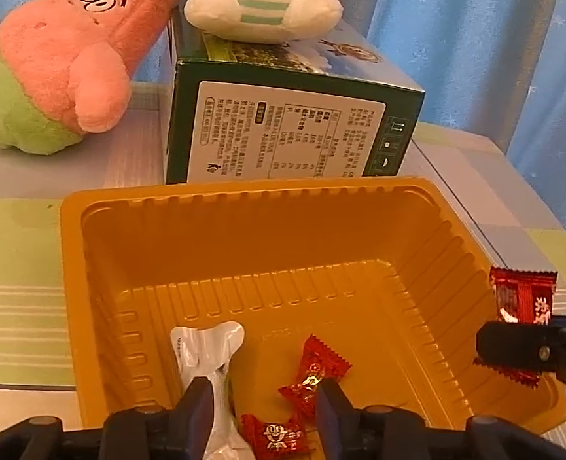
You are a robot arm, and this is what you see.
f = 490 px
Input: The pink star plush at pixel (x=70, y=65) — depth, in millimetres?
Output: 362mm
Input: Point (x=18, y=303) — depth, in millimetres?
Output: 287mm
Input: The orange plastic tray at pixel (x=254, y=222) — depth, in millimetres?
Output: 326mm
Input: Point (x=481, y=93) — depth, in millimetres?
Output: 693mm
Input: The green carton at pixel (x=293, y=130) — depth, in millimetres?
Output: 385mm
